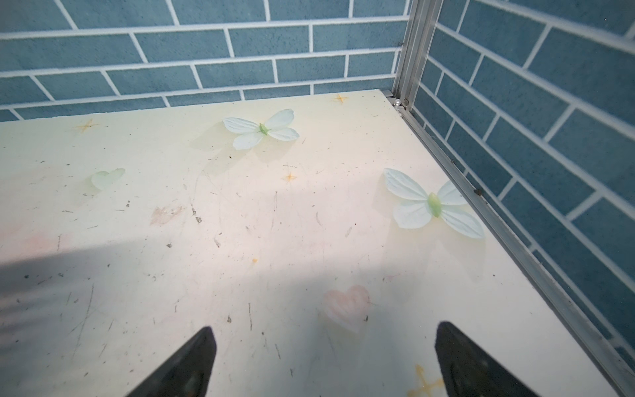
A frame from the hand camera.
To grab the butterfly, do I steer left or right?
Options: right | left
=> right
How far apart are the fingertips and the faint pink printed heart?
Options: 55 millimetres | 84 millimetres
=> 84 millimetres
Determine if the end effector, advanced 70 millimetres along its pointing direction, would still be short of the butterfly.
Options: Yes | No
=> Yes
